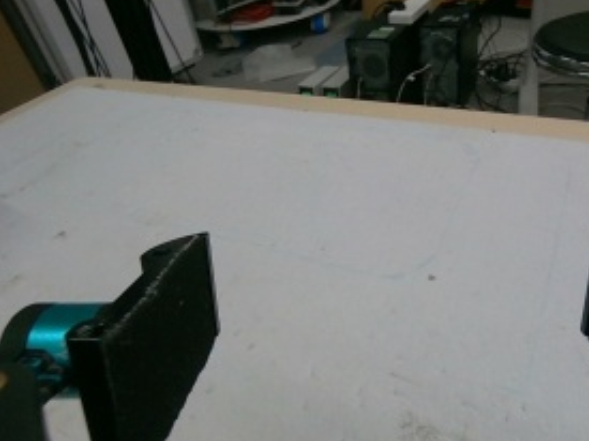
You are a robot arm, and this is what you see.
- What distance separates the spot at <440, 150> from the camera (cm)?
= 39.4
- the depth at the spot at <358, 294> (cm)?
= 28.5
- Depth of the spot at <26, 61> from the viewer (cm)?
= 198.2
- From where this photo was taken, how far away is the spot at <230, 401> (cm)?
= 24.6
